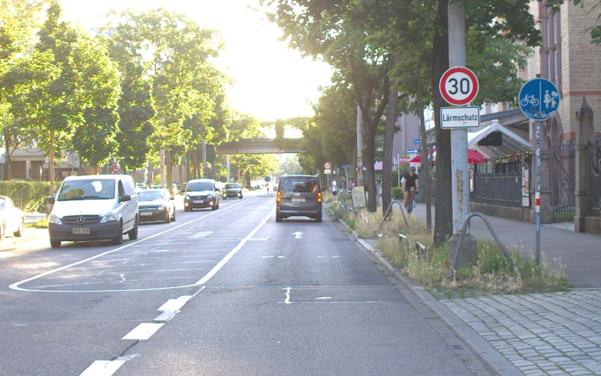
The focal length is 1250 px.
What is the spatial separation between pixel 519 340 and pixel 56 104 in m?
37.4

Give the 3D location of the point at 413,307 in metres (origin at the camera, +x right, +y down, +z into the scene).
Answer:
(1.35, 1.42, 14.97)

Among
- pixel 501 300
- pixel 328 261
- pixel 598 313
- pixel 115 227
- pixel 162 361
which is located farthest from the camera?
pixel 115 227

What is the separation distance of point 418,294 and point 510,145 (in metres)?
44.4

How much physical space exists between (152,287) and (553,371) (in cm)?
924

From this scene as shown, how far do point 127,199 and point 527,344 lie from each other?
2327 centimetres

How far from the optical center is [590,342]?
35.8 ft

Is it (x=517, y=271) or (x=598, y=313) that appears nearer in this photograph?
(x=598, y=313)

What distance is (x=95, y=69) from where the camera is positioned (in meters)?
48.8

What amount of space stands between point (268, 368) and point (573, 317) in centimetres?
421

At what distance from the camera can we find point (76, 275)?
2083cm

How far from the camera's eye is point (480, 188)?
48696mm

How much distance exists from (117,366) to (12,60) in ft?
85.2

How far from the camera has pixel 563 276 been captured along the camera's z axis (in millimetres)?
17261

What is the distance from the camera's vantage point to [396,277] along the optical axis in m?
19.5

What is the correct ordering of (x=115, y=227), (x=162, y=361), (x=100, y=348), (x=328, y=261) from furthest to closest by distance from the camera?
(x=115, y=227)
(x=328, y=261)
(x=100, y=348)
(x=162, y=361)

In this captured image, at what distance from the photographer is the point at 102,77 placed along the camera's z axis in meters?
48.3

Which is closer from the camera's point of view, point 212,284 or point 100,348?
point 100,348

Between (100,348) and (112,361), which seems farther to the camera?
(100,348)

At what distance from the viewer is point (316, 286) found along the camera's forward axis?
18.1 m

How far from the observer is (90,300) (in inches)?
633

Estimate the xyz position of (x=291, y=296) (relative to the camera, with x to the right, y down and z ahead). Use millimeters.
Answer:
(-112, 1424, 16469)

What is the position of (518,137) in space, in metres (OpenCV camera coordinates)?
(10.10, -2.32, 57.94)
